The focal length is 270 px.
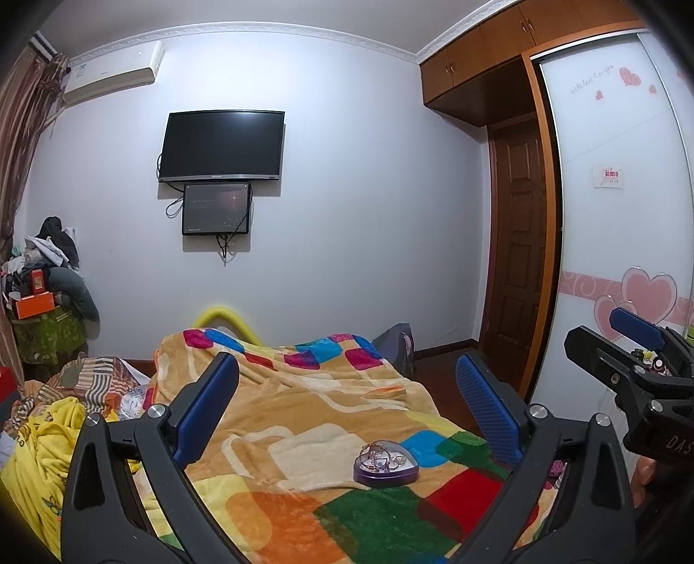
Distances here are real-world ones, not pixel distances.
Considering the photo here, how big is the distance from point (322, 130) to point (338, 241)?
0.73 metres

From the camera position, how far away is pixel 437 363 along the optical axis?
6.535ft

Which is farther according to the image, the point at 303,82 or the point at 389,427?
the point at 303,82

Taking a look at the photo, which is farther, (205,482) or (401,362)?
(401,362)

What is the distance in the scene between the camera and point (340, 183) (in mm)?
1608

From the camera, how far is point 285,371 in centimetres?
82.8

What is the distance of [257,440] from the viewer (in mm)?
410

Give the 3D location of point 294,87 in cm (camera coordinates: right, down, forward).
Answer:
(-35.0, -125.9, 138.8)

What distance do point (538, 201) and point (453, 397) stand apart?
1.52 m

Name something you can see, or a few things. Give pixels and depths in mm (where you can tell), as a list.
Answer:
- wall TV (222, 145): 1250 mm
- colourful patchwork blanket (304, 417): 481 mm
- purple heart-shaped tin (385, 475): 314 mm
- yellow blanket (39, 451)

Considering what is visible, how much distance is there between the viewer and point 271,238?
1.51 meters

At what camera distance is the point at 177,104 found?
1.14 m

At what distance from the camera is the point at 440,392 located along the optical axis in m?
1.58

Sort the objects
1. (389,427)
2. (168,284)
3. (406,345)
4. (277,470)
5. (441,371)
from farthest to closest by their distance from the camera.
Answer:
(441,371), (406,345), (168,284), (389,427), (277,470)

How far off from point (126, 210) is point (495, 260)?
273.4 centimetres

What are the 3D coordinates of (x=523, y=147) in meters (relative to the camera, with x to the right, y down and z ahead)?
(1.389, -1.044, 1.575)

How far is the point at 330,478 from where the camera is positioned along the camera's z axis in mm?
336

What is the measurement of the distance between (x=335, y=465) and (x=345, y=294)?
138.0 cm
